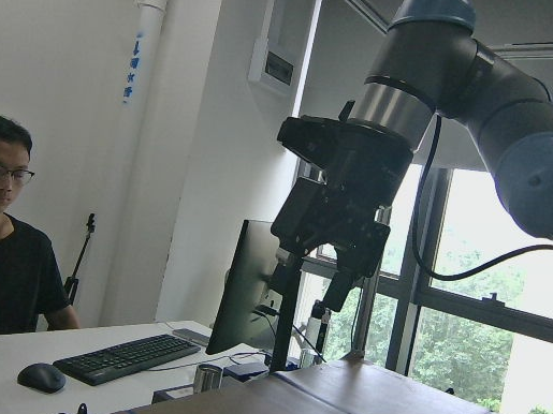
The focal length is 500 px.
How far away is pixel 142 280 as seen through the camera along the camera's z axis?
2562mm

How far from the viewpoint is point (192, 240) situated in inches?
102.57

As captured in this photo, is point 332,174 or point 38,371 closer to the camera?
point 332,174

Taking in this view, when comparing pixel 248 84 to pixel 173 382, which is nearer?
pixel 173 382

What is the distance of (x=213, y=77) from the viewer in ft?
8.312

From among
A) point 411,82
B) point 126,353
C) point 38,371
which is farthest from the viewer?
point 126,353

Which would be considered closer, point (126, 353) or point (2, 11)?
point (126, 353)

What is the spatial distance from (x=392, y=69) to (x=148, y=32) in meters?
2.392

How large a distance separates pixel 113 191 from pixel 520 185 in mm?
2480

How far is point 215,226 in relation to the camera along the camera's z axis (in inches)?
107.22

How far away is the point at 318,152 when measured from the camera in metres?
0.549

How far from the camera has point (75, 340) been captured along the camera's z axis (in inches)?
56.44

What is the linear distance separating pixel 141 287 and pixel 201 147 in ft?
2.553

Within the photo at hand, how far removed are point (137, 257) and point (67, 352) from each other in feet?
4.184

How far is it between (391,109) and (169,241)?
6.970 ft

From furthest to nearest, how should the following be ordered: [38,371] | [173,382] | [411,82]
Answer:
[173,382] → [38,371] → [411,82]

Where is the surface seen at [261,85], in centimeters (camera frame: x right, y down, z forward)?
(-8.5, -69.2, 282.5)

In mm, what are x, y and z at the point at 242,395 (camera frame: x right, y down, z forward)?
(-70, 385, 1029)

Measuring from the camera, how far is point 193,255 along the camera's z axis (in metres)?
2.629

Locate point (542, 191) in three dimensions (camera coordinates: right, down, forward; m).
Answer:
(0.220, -0.013, 0.409)

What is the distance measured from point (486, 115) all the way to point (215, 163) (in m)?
2.222

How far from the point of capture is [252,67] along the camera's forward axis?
2759 mm

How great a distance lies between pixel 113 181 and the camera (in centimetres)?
265.5
